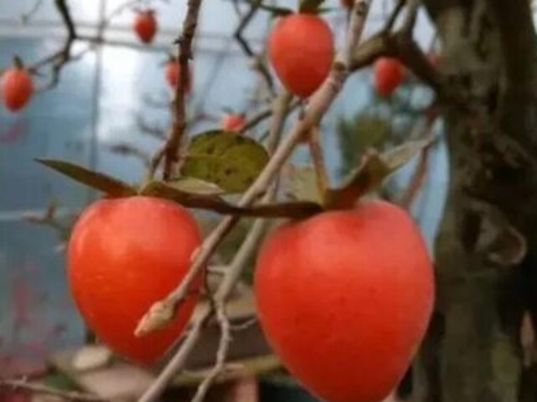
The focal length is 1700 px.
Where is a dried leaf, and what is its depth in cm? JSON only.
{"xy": [372, 174], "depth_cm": 33.8}
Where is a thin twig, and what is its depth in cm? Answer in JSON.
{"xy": [317, 160], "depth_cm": 34.6}
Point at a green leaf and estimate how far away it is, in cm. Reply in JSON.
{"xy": [226, 205], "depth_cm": 32.9}
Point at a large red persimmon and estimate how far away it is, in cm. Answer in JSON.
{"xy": [346, 301], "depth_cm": 33.0}
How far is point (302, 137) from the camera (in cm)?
34.4
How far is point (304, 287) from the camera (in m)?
0.33
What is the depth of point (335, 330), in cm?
33.0
